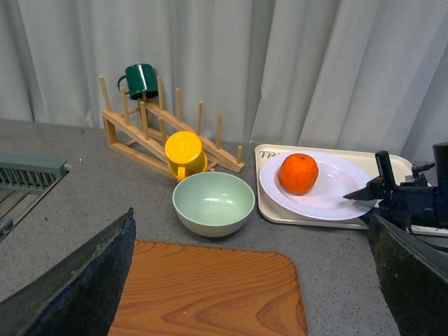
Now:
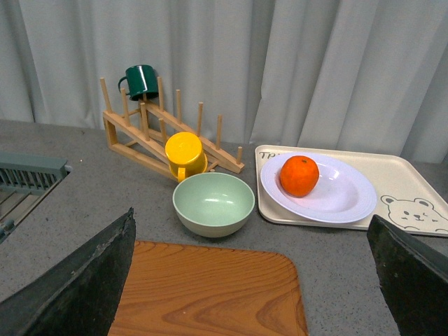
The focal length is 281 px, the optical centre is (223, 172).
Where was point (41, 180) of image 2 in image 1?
[40, 179]
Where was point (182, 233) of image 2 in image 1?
[182, 233]
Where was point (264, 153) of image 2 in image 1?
[264, 152]
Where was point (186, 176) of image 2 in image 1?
[186, 176]
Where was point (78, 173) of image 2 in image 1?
[77, 172]
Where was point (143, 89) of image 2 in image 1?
[142, 88]
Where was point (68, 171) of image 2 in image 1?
[68, 171]
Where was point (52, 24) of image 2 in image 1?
[51, 23]
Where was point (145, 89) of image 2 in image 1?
[145, 88]
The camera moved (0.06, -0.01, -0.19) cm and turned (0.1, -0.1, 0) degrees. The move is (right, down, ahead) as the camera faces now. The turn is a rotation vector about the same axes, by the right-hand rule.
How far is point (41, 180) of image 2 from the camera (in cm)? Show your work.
Match in image 1: (40, 179)
Lens distortion: small
With the camera's turn undone = (40, 179) rotated by (-0.1, 0.1, 0) degrees = (41, 179)
Disparity in y = 179 - 180 = -1 px, too small to triangulate
Estimated depth ≈ 62.9 cm
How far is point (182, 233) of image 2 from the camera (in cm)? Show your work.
Match in image 1: (182, 233)
Lens distortion: small
With the camera's turn undone = (182, 233) rotated by (-0.1, 0.1, 0) degrees = (182, 233)
Disparity in x = 182 - 182 = 0 px, too small to triangulate
Estimated depth ≈ 46.7 cm
